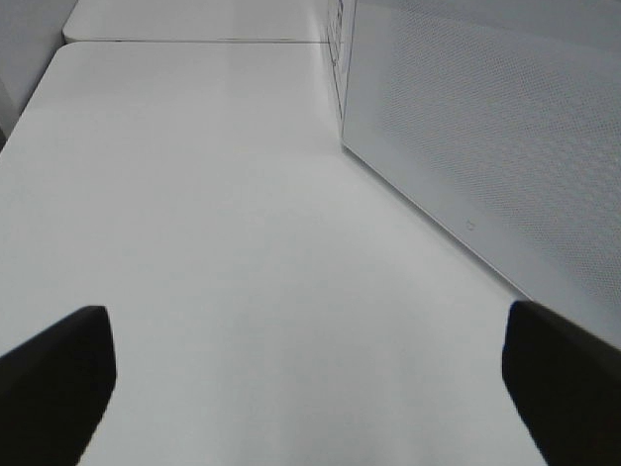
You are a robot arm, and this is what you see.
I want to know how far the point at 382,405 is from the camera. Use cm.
Roughly 34.4 centimeters
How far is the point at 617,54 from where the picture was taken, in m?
Roughly 0.257 meters
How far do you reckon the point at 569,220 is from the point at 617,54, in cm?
Roughly 11.0 centimeters
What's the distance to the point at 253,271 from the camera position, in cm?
Roughly 41.6 centimeters
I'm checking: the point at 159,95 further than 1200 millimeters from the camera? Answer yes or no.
No
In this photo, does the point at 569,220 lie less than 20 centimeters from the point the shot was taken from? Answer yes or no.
No
